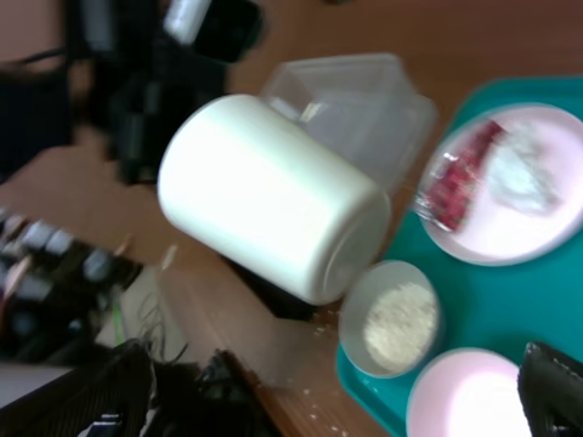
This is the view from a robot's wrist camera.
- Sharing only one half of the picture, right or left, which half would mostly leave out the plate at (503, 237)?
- Left.
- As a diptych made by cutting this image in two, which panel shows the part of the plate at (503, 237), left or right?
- Right.
